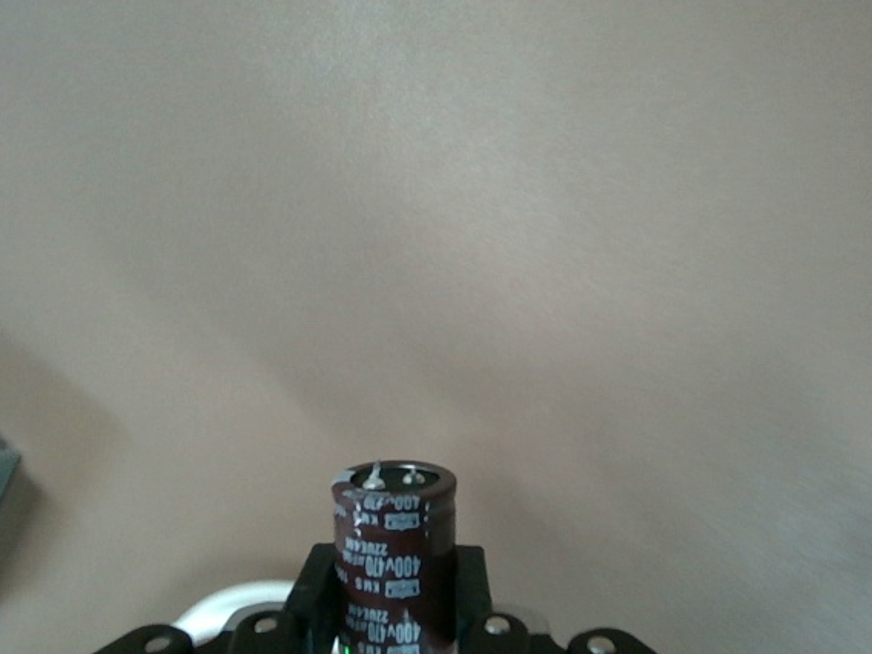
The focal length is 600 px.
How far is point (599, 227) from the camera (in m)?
0.206
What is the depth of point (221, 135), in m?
0.233
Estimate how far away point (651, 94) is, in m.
0.197
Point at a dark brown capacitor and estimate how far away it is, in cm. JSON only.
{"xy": [395, 538], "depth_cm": 13.5}
